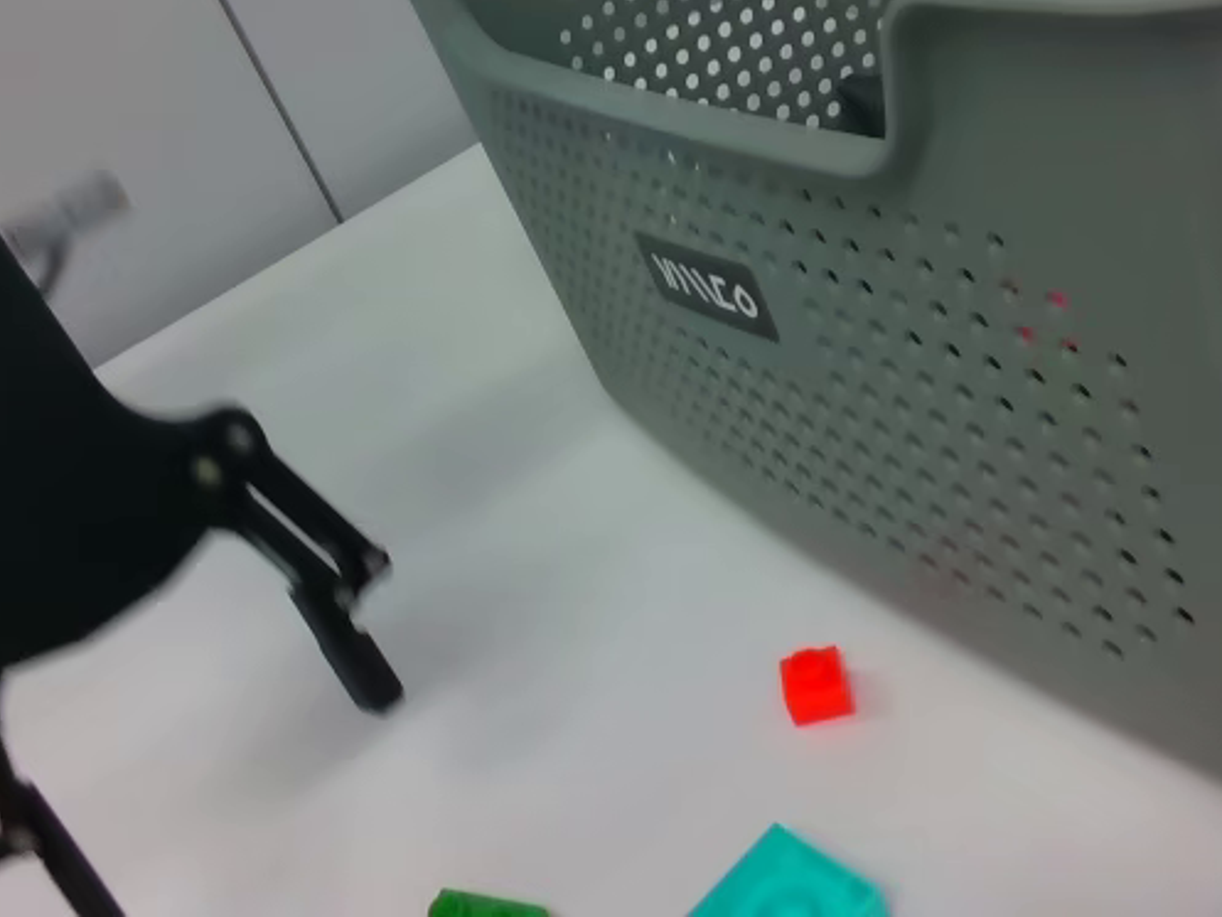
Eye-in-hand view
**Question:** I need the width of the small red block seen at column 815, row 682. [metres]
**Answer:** 0.016m

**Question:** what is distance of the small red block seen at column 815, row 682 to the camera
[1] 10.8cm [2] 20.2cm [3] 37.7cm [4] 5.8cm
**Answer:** 3

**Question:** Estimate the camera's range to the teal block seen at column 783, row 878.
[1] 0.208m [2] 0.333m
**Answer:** 2

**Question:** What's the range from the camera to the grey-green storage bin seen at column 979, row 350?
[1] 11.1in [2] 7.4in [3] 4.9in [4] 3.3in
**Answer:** 1

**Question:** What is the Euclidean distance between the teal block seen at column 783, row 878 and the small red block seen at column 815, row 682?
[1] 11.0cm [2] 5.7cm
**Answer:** 2

